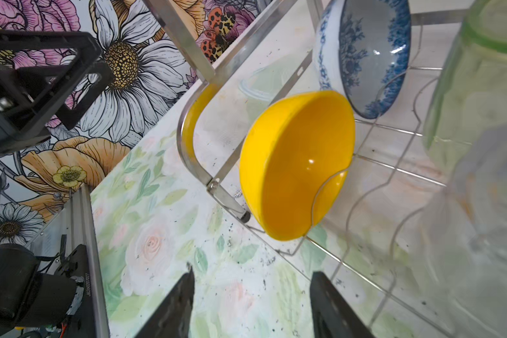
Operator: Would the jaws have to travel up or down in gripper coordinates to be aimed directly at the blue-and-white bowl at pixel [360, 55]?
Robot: Move up.
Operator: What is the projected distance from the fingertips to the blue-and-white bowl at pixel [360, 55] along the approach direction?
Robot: 20.0cm or so.
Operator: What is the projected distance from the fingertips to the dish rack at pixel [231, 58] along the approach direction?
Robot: 16.1cm or so.
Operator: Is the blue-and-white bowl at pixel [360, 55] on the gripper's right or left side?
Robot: right
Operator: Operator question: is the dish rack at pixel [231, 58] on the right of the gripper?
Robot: No
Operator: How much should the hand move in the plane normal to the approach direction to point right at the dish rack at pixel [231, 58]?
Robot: Shift 1.7cm to the left and 7.5cm up.
